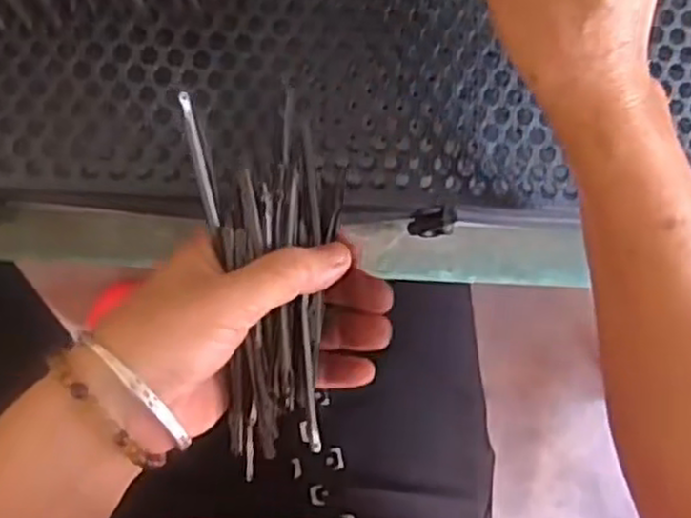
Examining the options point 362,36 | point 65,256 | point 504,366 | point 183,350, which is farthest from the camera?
point 504,366

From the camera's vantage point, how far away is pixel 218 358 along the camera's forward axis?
0.939 ft

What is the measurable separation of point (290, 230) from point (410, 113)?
0.091 metres

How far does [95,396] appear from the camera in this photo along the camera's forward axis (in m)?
0.267

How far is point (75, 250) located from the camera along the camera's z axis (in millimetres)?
405

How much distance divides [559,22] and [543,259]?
0.204 m

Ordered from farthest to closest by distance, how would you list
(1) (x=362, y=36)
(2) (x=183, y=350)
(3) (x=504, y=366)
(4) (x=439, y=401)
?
(3) (x=504, y=366) → (4) (x=439, y=401) → (1) (x=362, y=36) → (2) (x=183, y=350)

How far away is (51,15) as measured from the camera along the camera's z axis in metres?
0.315

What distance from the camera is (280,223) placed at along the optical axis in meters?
0.315

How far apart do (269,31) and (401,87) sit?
6.8cm

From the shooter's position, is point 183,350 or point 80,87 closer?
point 183,350

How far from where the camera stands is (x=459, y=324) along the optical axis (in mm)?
527

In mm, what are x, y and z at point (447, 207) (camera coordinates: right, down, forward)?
(48, -24, 351)

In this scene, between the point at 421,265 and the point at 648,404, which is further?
the point at 421,265

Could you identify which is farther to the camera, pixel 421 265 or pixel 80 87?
pixel 421 265

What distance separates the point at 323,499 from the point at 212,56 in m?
0.258

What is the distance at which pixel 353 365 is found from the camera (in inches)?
13.11

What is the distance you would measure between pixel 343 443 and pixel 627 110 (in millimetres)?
268

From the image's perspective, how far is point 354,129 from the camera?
35.7 cm

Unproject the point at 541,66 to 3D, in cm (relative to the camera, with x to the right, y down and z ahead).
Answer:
(7.1, -7.0, 27.4)

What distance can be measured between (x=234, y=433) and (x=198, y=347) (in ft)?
0.184

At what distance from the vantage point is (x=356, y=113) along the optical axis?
0.356m

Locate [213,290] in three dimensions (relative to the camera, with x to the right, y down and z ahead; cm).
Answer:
(-5.1, 1.2, 28.1)
